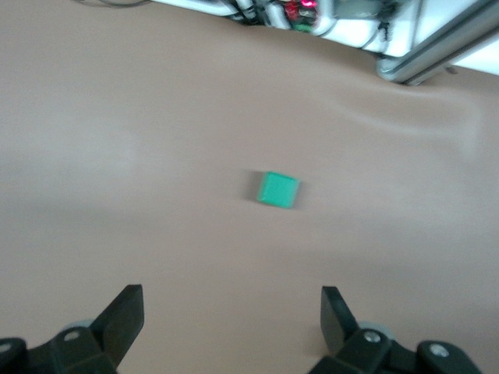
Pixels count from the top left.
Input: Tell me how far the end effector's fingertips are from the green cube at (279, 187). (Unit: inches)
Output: Approx. 13.0 inches
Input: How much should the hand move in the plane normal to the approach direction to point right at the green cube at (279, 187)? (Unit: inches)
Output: Right by 2.1 inches / up by 1.5 inches
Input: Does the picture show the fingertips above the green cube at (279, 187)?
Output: No
